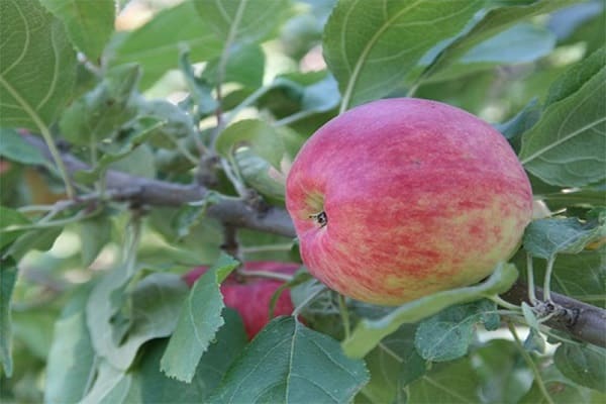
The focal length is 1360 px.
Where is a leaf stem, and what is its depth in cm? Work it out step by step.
Position in the image: (344, 315)
Edges: (339, 293), (348, 337)
Apparent size = √((348 - 339)² + (337 - 293)²) = 45 px
True size ≈ 1.6 cm
Distance = focal length × true size / apparent size = 1360 × 1.6 / 45 = 48.4 cm
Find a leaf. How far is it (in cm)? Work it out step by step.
Position in the image: (425, 310)
Edges: (342, 344), (516, 270)
Apparent size = √((516 - 342)² + (344 - 270)²) = 189 px
True size ≈ 5.0 cm
Distance = focal length × true size / apparent size = 1360 × 5.0 / 189 = 36.0 cm
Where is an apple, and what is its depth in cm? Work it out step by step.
Position in the image: (405, 201)
Edges: (288, 209), (530, 189)
Apparent size = √((530 - 288)² + (209 - 189)²) = 243 px
True size ≈ 7.3 cm
Distance = focal length × true size / apparent size = 1360 × 7.3 / 243 = 40.9 cm
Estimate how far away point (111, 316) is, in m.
0.519
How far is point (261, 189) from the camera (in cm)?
50.9
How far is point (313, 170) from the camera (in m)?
0.421
